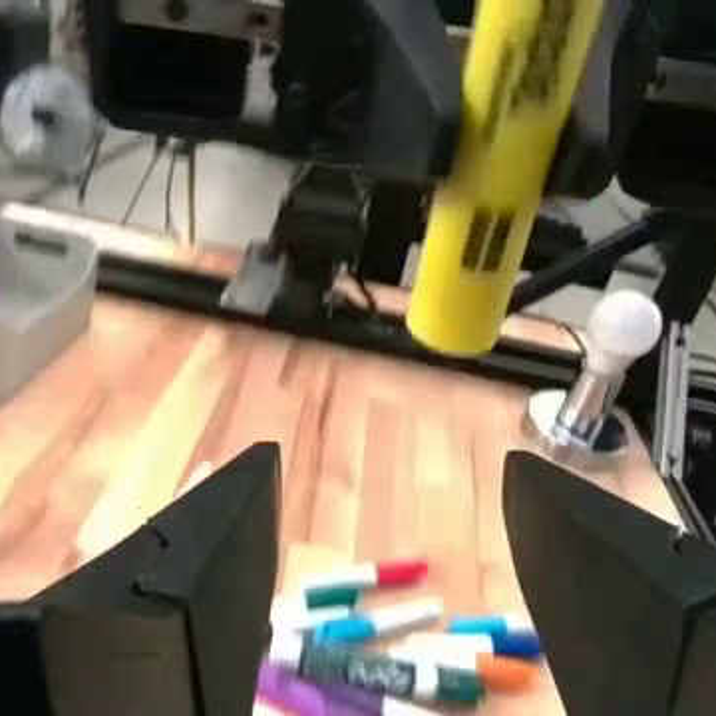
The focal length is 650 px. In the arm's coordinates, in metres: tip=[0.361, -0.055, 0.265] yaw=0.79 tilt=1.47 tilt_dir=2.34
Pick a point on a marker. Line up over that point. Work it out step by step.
Marker: at (492, 181)
Going straight down, the gripper lands: below the picture
Error right in the picture ≈ 0.003 m
Error up in the picture ≈ 0.011 m
Picture right, in the arm's axes = (cos(yaw), sin(yaw)) = (cos(0.79), sin(0.79)) = (0.704, 0.710)
Picture up, in the arm's axes = (-sin(yaw), cos(yaw)) = (-0.710, 0.704)
Move = error right · picture right + error up · picture up = 0.003 · (0.704, 0.710) + 0.011 · (-0.710, 0.704) = (-0.006, 0.010) m
New position = tip + move = (0.361, -0.055) + (-0.006, 0.010) = (0.355, -0.045) m
Distance to move = √((-0.006)² + 0.010²) = 0.012 m
Lined up before moving (within 0.02 m)? 0.012 < 0.02, so yes
